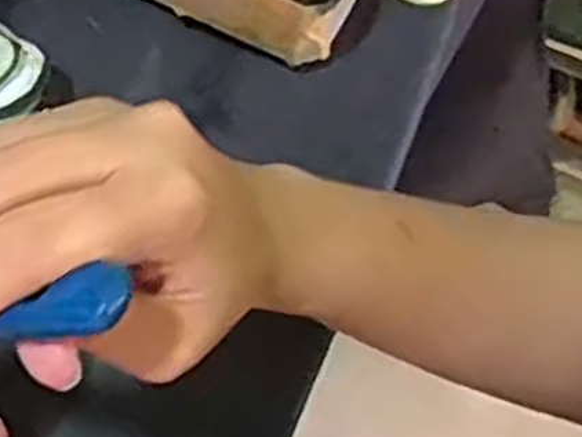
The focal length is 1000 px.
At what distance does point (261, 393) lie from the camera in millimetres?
461

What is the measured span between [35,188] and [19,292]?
0.025 meters

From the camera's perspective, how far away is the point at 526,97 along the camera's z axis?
111.6 centimetres

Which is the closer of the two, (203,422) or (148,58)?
(203,422)

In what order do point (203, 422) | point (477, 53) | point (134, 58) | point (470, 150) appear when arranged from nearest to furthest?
point (203, 422), point (134, 58), point (477, 53), point (470, 150)

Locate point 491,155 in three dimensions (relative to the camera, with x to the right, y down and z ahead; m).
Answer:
(0.233, -0.076, 1.201)

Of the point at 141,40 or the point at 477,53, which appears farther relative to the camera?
the point at 477,53

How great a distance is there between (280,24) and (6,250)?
299 mm

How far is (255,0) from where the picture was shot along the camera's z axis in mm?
484

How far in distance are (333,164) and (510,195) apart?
74.1 centimetres

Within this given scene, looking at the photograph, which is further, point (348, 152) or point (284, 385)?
point (348, 152)

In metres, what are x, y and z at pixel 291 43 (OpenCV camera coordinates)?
(0.000, -0.089, 0.504)

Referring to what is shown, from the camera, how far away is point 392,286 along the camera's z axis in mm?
337

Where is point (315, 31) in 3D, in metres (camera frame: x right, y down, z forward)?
(0.012, -0.093, 0.493)

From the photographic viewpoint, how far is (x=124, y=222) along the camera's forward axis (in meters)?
0.227

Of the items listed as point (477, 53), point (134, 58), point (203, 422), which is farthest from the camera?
point (477, 53)

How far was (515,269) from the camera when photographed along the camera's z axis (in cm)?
34.9

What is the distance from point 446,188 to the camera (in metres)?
1.240

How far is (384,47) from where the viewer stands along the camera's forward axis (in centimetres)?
55.3

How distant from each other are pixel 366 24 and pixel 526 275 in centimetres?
23.1

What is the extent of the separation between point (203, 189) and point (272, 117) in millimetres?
292

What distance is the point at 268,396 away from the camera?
46.2cm

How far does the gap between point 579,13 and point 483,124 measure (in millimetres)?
292
